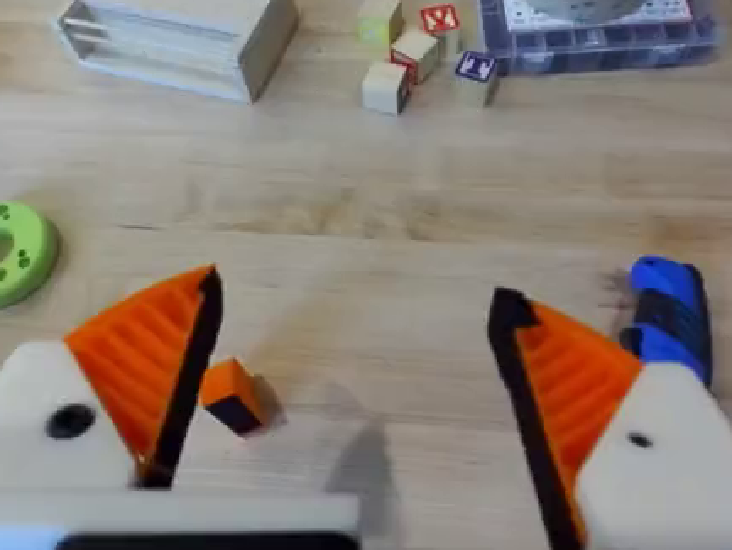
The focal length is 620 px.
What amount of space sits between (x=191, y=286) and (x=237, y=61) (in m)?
0.365

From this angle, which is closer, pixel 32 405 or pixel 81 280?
pixel 32 405

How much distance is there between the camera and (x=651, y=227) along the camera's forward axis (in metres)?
0.462

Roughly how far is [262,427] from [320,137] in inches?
9.54

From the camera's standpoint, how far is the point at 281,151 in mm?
514

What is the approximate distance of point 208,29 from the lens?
516mm

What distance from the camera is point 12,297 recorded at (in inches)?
18.07

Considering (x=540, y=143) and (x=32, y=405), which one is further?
(x=540, y=143)

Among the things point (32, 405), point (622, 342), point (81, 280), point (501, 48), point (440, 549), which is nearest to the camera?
point (32, 405)

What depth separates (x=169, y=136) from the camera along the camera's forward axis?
20.83 inches

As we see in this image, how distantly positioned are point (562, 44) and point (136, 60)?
0.376 meters

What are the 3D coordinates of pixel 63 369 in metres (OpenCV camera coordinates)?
(-0.075, 0.023, 0.152)

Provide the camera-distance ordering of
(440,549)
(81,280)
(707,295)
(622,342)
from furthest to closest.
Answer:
1. (81,280)
2. (707,295)
3. (622,342)
4. (440,549)

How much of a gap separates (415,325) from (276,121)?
22.0 centimetres

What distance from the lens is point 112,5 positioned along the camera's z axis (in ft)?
1.745

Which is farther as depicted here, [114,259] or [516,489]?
[114,259]

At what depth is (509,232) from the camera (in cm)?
46.7

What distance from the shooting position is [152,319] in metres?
0.171

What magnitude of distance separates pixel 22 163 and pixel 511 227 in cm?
41.6

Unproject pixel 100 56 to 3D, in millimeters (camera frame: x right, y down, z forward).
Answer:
(-248, -204, 565)

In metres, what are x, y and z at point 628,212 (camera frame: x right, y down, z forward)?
(0.196, -0.047, 0.469)

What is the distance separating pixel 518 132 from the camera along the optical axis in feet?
1.661
